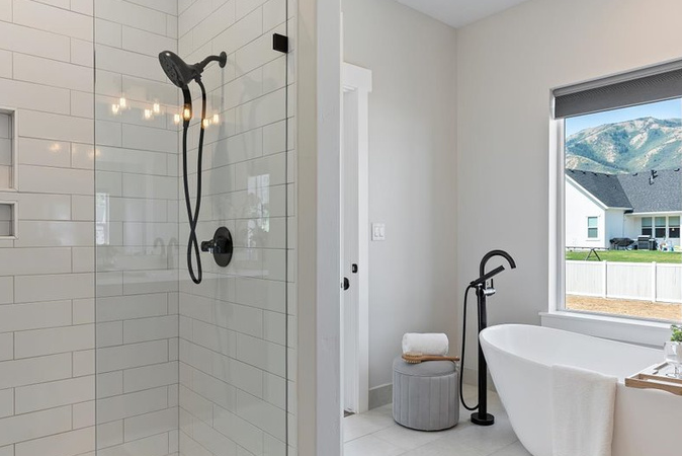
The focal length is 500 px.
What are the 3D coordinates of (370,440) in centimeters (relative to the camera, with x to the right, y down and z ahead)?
(18, 126, 295)

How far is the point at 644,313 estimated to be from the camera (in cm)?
323

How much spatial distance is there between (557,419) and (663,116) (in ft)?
6.88

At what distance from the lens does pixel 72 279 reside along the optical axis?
224 centimetres

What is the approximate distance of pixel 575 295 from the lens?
3544mm

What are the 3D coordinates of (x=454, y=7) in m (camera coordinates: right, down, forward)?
(0.85, -1.63, 3.80)

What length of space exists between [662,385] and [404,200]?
2.09 m

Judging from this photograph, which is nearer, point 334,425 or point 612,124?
point 334,425

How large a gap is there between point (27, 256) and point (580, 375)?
2.44m

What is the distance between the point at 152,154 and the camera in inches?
64.7

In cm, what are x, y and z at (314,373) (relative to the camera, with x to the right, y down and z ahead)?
(-9, 49, 170)

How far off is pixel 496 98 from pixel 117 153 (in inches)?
120

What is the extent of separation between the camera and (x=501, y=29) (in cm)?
386

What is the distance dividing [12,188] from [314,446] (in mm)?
1606

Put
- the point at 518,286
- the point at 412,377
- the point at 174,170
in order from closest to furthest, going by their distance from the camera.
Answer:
the point at 174,170, the point at 412,377, the point at 518,286

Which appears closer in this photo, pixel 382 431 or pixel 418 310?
pixel 382 431

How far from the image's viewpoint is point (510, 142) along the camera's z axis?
376 cm

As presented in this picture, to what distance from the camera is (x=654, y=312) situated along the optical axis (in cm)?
318

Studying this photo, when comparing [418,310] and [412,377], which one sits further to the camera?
[418,310]

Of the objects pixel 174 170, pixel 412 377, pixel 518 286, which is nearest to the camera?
pixel 174 170

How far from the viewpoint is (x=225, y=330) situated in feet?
6.06

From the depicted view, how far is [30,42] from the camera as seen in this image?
217 centimetres

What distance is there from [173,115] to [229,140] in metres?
0.20
